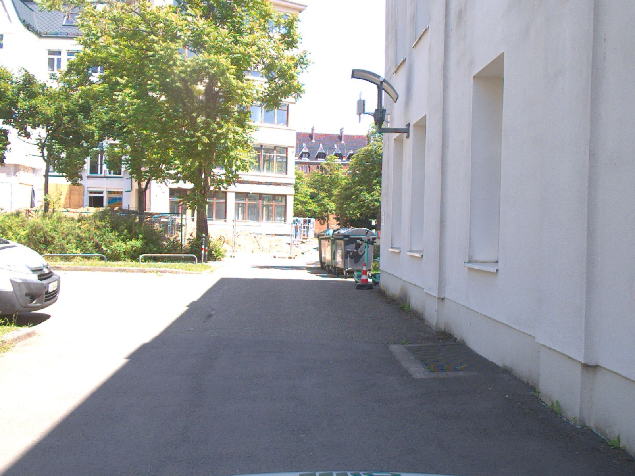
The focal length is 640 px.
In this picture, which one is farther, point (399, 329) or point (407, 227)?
point (407, 227)

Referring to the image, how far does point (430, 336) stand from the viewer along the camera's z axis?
8.84m

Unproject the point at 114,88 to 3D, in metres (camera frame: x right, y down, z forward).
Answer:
(-9.13, -6.39, 28.70)

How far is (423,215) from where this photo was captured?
11.8 meters

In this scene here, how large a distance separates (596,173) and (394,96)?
9595mm

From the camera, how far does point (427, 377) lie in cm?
657

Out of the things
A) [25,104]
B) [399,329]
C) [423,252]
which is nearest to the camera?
[399,329]

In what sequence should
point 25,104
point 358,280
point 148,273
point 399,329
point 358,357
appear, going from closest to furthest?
point 358,357
point 399,329
point 358,280
point 148,273
point 25,104

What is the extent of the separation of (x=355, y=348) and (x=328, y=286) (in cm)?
807

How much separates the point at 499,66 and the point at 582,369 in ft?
12.8

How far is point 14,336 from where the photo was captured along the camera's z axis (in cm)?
782

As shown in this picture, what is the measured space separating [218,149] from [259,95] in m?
3.64

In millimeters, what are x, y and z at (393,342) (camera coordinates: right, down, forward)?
(995, 1304, 8401)

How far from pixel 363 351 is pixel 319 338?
0.86 meters

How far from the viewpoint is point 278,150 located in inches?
2289

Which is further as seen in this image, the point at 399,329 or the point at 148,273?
the point at 148,273

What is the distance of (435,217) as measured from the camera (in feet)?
31.6

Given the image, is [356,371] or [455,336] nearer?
[356,371]

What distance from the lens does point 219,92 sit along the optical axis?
25.4 m

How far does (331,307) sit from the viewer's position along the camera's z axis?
39.1 ft

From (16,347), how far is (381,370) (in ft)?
14.6

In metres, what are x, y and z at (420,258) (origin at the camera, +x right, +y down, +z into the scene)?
(1.78, 0.33, 11.07)

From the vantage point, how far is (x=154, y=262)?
2169cm
